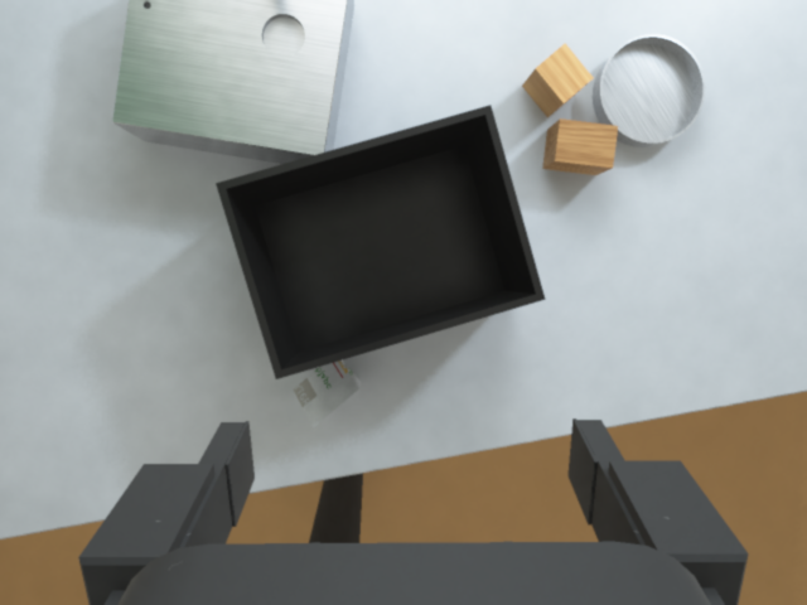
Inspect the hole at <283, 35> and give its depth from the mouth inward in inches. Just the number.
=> 0.3
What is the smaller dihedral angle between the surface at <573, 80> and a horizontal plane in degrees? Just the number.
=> 0
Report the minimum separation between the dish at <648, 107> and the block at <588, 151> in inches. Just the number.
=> 0.2
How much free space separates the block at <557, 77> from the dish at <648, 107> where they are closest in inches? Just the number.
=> 0.6
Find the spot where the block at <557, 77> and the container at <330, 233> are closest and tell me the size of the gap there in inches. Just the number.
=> 2.8
